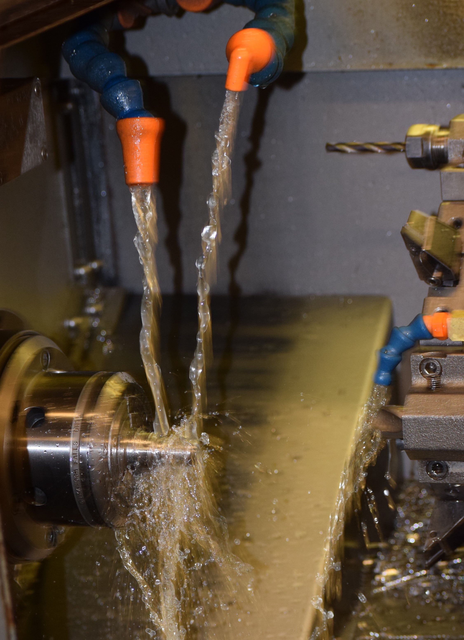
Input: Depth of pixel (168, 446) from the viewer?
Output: Around 60.3 cm
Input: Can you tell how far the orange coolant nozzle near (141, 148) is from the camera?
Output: Around 60.6 cm
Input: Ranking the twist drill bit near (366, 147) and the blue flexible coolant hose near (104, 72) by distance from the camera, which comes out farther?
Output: The twist drill bit
